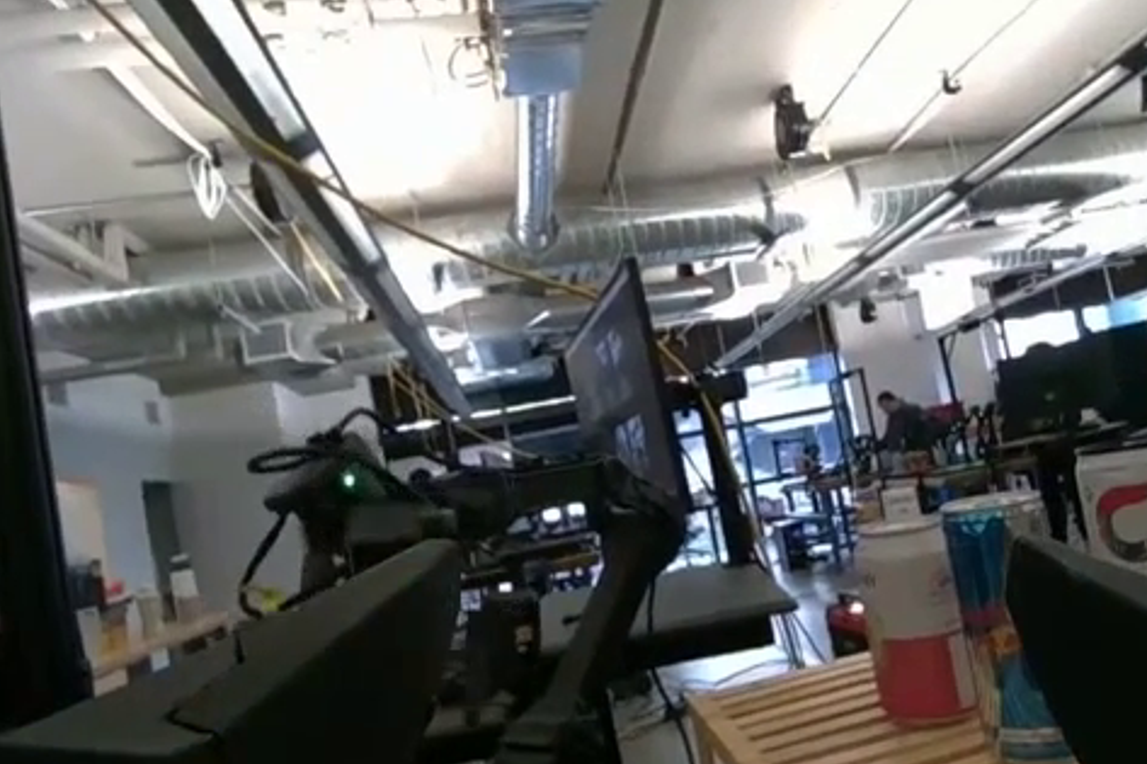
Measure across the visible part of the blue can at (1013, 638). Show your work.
True size ≈ 13.6 cm
Endpoints: (990, 496), (1034, 761)
Size in the image = √((1034 − 990)² + (761 − 496)²) = 269 px
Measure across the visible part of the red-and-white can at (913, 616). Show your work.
True size ≈ 12.2 cm
Endpoints: (897, 522), (933, 723)
Size in the image = √((933 − 897)² + (723 − 522)²) = 204 px
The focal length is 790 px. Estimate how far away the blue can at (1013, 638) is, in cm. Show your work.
Distance = focal length × true size ÷ size in the image = 790 × 13.6 ÷ 269 = 39.9 cm
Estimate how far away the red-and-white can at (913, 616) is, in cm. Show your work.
Distance = focal length × true size ÷ size in the image = 790 × 12.2 ÷ 204 = 47.2 cm
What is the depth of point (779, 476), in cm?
528.5
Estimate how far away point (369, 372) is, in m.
5.37
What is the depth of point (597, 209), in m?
4.68
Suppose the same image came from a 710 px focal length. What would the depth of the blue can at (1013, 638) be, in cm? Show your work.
Distance = focal length × true size ÷ size in the image = 710 × 13.6 ÷ 269 = 35.9 cm
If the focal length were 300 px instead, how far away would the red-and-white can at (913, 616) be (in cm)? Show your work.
Distance = focal length × true size ÷ size in the image = 300 × 12.2 ÷ 204 = 17.9 cm
